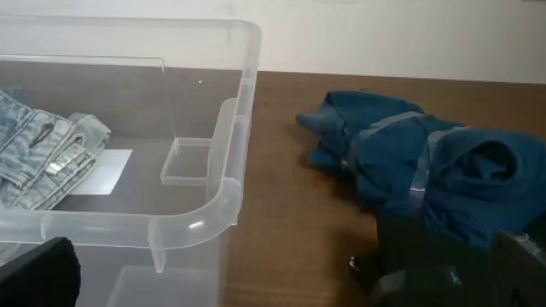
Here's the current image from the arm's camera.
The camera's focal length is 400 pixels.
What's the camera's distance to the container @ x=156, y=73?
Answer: 0.405m
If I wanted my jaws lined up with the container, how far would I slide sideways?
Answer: left: 0.114m
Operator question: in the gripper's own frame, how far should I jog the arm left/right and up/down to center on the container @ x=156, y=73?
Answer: left: 0.114m and down: 0.060m
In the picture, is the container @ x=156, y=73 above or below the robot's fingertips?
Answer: above
